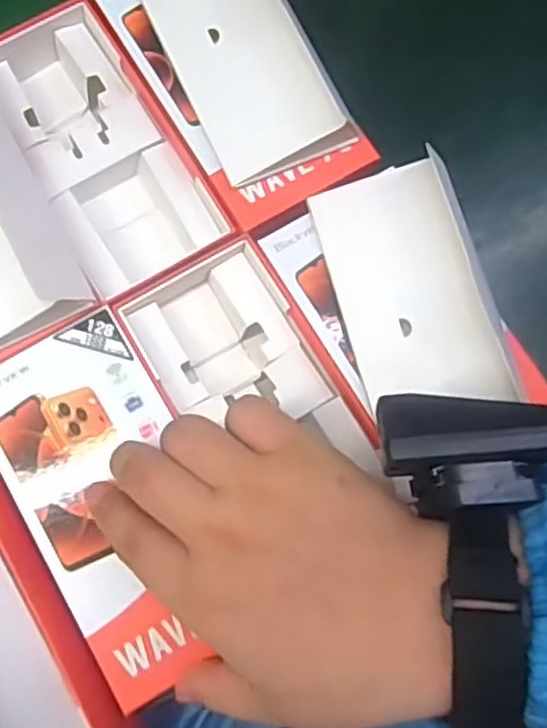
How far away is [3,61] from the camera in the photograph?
39.7 cm

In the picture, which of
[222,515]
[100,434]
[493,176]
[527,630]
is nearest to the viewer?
[527,630]

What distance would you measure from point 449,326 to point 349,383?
5.7 centimetres

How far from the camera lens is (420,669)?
258 millimetres

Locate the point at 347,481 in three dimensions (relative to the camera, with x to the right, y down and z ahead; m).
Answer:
(0.028, 0.046, 0.289)

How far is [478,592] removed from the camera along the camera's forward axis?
0.257 meters

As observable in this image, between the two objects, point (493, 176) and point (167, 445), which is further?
point (493, 176)

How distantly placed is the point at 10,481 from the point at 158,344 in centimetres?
10.7

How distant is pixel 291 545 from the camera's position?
27.5 centimetres

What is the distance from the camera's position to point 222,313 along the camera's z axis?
42.0 centimetres

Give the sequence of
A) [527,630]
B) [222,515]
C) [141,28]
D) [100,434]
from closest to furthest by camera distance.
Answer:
[527,630]
[222,515]
[100,434]
[141,28]

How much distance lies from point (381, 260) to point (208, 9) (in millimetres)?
172

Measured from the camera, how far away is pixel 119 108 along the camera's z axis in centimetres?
40.0

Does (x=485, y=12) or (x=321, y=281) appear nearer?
(x=321, y=281)

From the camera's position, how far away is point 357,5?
49.6 cm

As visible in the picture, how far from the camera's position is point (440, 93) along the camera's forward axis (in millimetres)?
488

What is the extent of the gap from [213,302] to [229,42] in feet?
0.486

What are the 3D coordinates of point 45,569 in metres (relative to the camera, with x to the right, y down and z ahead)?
(-0.112, 0.100, 0.336)

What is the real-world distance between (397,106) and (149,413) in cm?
27.5

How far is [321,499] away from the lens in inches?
11.16

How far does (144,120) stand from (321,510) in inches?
9.97

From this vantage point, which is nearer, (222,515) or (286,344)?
(222,515)

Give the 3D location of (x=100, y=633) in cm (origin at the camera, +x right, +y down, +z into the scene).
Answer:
(-8.5, 13.0, 33.8)
